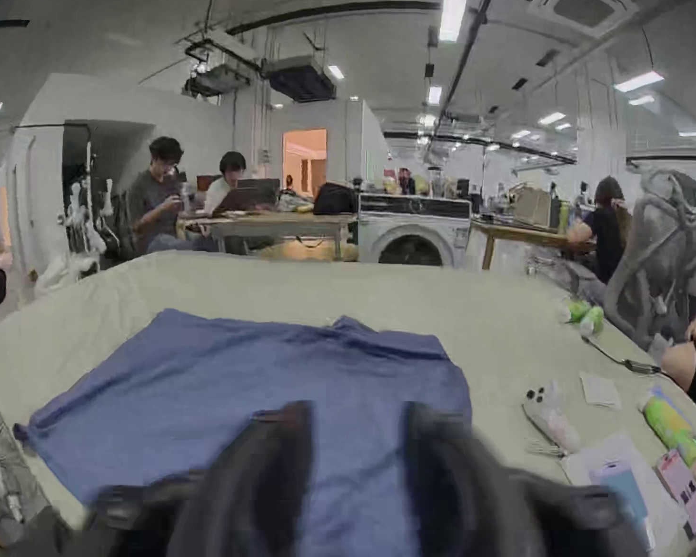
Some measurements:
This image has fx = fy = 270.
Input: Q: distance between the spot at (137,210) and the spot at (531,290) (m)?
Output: Around 2.187 metres.
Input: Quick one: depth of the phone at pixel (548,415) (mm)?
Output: Around 272 millimetres.
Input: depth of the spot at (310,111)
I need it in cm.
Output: Around 567.4 centimetres.
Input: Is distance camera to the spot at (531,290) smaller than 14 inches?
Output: No.
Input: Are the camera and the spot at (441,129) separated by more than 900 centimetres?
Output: No.
